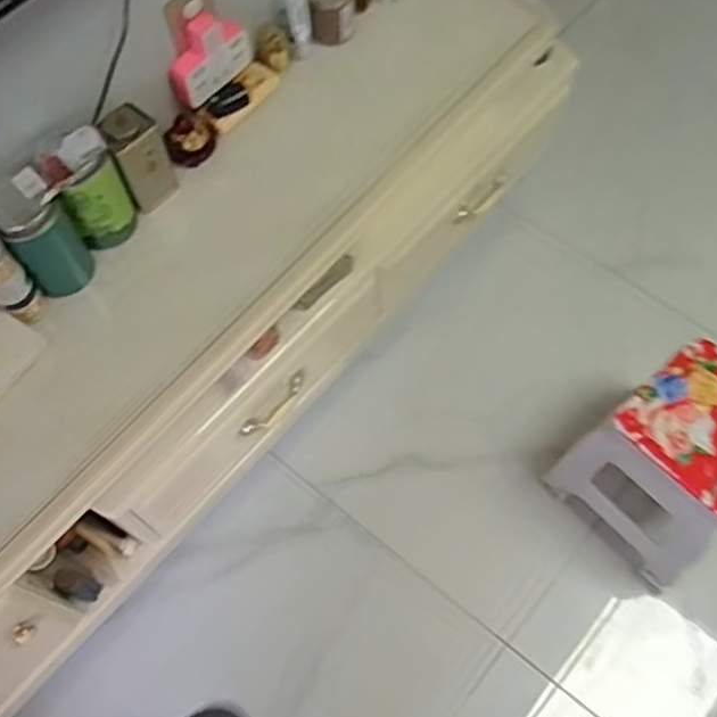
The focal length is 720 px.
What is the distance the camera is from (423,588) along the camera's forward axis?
1.27 m

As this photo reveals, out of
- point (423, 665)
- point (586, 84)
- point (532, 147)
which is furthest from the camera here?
point (586, 84)

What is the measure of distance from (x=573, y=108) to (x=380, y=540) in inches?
49.72

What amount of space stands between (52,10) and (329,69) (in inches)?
21.01

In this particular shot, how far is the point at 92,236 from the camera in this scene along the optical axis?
107.6 centimetres

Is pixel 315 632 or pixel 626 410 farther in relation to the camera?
pixel 315 632

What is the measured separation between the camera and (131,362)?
3.499 feet

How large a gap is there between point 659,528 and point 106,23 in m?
1.18

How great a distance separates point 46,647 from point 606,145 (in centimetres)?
168.9

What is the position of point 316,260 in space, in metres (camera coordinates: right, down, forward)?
(-0.063, -0.146, 1.129)

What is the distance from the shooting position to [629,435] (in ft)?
3.58

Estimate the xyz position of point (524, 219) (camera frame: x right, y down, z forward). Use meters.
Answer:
(0.382, -0.314, 1.707)

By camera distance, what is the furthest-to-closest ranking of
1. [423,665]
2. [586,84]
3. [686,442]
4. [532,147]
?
[586,84], [532,147], [423,665], [686,442]

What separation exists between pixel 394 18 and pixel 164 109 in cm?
47.6

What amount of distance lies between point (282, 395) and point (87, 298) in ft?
1.13

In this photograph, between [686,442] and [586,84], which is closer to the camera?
[686,442]

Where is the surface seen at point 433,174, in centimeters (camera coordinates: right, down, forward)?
(13.0, -31.2, 129.1)

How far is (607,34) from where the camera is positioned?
2.02 metres

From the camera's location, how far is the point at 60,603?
1.12 m

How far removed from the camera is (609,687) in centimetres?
117.9

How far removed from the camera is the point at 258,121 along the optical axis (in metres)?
1.24

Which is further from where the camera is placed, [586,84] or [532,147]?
[586,84]

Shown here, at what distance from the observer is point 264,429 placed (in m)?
1.26
